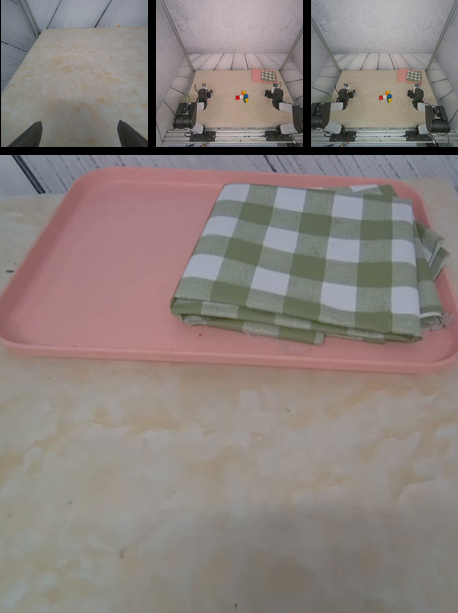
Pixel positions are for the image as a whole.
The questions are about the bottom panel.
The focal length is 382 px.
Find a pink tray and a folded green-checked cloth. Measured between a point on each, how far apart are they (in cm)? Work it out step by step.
Pink tray: pixel (97, 261), depth ≈ 27.7 cm
Folded green-checked cloth: pixel (309, 261), depth ≈ 26.2 cm
Offset across the image ≈ 15.3 cm
Depth offset = 27.7 - 26.2 = 1.5 cm
Total distance = √(offset across the image² + depth offset²) = √(15.3² + 1.5²) = 15.4 cm
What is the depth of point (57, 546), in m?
0.18
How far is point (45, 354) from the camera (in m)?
0.23
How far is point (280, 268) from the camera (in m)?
0.25
